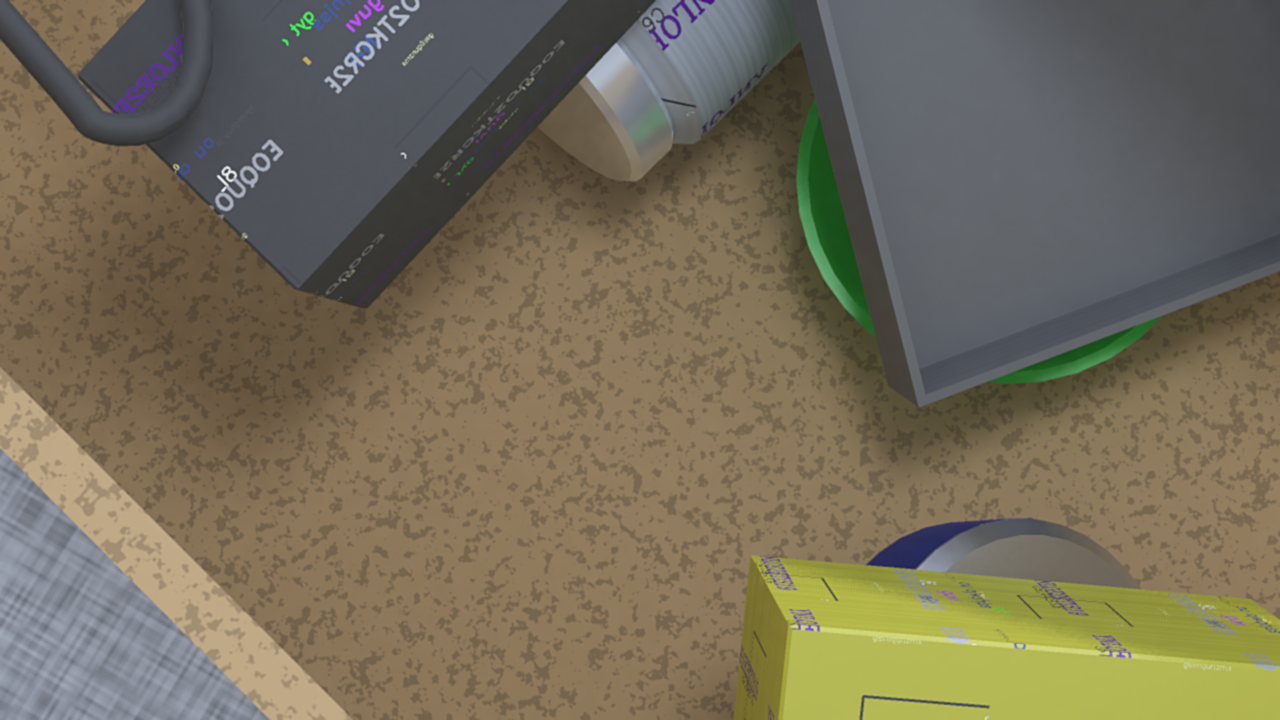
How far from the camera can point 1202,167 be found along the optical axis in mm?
697

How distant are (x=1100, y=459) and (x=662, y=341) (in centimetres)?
12.0

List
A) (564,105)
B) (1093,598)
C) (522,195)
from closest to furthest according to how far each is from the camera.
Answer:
(1093,598)
(564,105)
(522,195)

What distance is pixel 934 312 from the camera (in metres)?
0.685

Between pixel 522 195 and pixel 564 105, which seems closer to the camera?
pixel 564 105

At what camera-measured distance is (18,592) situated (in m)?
0.719

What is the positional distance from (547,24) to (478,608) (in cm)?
18.4

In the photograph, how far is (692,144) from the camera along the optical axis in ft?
2.444

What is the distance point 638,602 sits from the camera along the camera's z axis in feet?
2.352

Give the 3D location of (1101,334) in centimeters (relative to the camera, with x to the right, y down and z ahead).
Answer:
(11.4, -0.6, 68.1)

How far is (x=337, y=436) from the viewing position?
0.726 metres

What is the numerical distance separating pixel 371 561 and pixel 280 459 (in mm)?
36

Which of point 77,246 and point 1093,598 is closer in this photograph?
point 1093,598

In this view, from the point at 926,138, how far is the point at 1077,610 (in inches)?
5.30

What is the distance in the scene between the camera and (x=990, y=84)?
2.211 ft

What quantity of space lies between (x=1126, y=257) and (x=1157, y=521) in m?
0.074

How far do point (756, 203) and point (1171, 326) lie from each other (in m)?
0.115

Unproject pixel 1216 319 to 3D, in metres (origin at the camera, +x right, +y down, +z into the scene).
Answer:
(0.154, -0.011, 0.735)

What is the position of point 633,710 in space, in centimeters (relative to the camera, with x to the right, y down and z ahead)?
(-0.2, 9.0, 71.0)

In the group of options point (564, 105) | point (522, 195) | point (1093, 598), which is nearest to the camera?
point (1093, 598)

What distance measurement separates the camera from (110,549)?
50.0 cm

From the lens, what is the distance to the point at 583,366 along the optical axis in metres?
0.731
